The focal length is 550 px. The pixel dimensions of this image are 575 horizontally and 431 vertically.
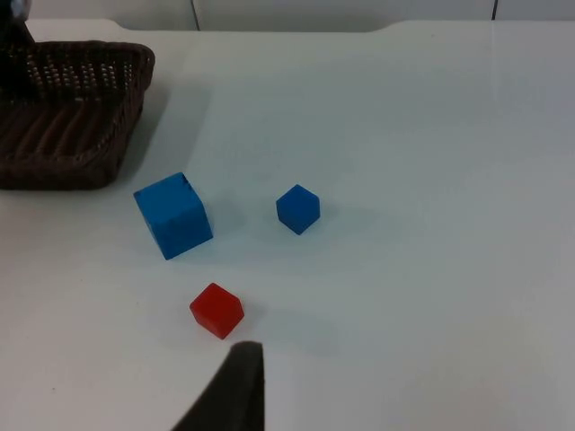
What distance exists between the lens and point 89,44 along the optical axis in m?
0.624

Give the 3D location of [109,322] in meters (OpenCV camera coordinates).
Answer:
(-0.150, 0.078, 0.467)

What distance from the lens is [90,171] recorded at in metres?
0.525

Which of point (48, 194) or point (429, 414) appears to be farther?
point (48, 194)

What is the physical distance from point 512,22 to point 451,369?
494 millimetres

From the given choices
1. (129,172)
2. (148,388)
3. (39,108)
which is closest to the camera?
(148,388)

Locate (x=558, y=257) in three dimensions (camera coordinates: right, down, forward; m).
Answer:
(0.228, 0.022, 0.465)

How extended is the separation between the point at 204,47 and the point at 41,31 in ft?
0.842

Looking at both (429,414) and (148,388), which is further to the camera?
(148,388)

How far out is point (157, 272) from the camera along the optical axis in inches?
19.56

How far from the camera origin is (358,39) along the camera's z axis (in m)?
0.710

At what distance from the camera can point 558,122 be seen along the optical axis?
572 millimetres

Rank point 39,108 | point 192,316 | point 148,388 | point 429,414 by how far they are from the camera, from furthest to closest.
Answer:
1. point 39,108
2. point 192,316
3. point 148,388
4. point 429,414

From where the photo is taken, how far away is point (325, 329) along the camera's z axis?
1.450ft

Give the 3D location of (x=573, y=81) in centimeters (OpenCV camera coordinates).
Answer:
(31.8, -16.7, 61.3)

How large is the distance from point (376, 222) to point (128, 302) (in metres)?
0.234

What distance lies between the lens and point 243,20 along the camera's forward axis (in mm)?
771

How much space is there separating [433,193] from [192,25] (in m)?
0.460

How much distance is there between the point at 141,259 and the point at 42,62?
0.296m

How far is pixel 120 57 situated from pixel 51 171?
17.3 cm

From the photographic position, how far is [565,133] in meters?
0.561

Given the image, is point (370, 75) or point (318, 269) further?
point (370, 75)

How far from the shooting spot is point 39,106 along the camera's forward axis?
26.01 inches
